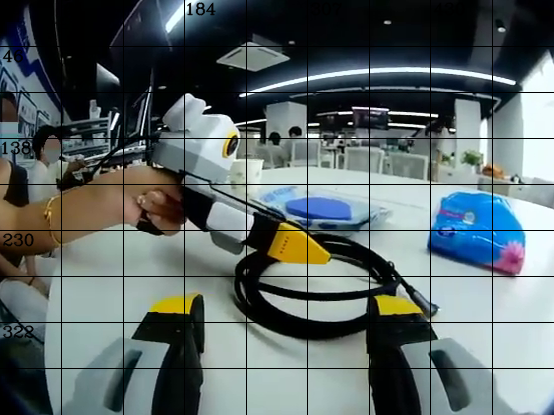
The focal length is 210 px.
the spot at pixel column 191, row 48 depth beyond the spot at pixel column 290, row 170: 179 cm.
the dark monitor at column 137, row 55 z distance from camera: 63 cm.
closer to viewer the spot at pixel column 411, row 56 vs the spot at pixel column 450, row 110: The spot at pixel column 411, row 56.
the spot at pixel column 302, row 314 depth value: 14 cm.
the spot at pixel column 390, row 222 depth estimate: 32 cm.
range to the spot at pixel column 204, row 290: 16 cm.
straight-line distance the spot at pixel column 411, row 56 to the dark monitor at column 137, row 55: 426 cm.
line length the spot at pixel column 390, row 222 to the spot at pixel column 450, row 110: 625 cm.
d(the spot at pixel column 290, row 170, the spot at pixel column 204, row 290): 88 cm.
